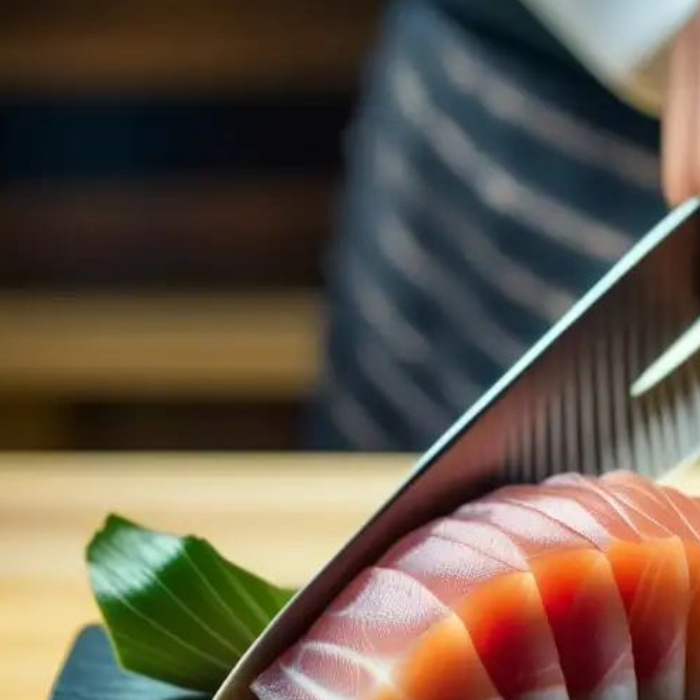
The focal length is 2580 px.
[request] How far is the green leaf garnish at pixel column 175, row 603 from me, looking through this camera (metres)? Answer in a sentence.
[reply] The range from the camera to the green leaf garnish at pixel column 175, row 603 is 0.501 m.
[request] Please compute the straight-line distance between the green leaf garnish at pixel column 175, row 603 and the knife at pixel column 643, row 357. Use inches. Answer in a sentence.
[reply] The real-world distance between the green leaf garnish at pixel column 175, row 603 and the knife at pixel column 643, row 357 is approximately 4.1 in.
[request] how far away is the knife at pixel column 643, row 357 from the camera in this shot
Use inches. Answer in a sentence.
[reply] Measured from the camera, the knife at pixel column 643, row 357 is 20.4 in away.
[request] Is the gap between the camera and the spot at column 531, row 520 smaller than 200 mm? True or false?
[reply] False
